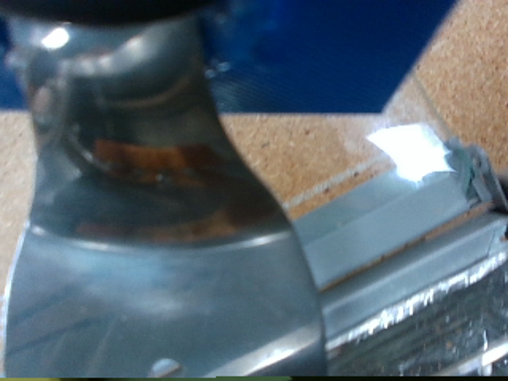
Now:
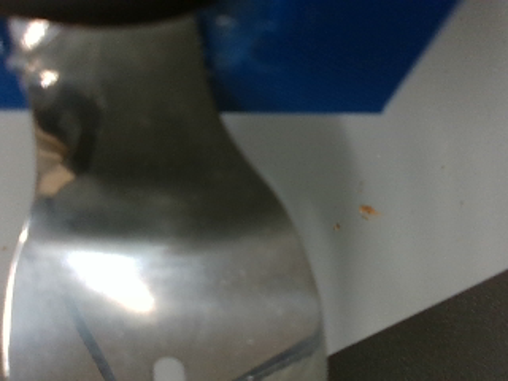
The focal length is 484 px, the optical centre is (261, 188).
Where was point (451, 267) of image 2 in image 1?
out of view
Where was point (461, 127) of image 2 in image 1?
out of view
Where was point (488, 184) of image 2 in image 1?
out of view
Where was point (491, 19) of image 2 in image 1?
out of view
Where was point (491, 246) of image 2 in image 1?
out of view
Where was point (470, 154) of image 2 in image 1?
out of view
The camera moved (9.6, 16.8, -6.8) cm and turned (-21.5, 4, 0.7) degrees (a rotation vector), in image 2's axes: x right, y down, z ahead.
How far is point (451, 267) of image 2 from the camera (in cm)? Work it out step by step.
In image 1: out of view, so can't triangulate
Depth: about 14.5 cm
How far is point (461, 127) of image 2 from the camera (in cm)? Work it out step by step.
In image 1: out of view, so can't triangulate
Depth: about 12.7 cm
